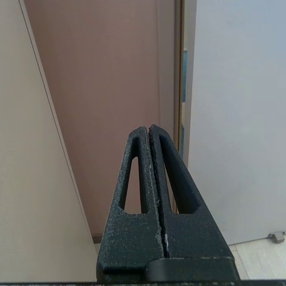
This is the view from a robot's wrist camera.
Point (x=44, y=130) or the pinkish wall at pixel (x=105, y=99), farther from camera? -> pinkish wall at pixel (x=105, y=99)
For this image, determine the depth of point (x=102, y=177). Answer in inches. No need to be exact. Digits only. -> 30
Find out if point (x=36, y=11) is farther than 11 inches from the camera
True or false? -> True
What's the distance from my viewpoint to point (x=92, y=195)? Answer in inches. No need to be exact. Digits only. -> 32
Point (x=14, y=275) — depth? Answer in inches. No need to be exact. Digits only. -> 11
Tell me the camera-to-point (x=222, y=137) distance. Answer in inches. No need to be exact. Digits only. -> 25
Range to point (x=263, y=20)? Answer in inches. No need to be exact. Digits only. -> 19
